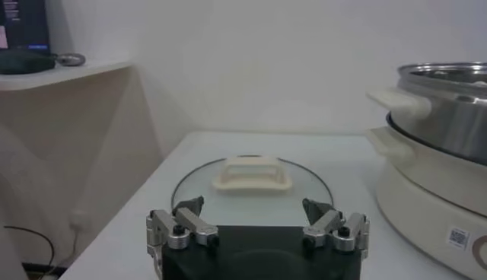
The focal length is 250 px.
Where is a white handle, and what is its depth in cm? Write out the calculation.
Position in the image: (406, 104)
Opposite edges: (370, 92), (429, 112)
Size in pixels = sqrt((429 - 370)^2 + (112 - 92)^2) = 62 px
True size: about 7.6 cm
Distance from the camera = focal length * true size / size in pixels = 250 * 7.6 / 62 = 30.6 cm
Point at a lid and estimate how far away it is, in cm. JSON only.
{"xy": [450, 73], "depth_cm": 40.0}
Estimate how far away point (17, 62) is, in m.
0.462
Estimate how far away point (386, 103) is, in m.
0.293
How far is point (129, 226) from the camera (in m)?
0.389
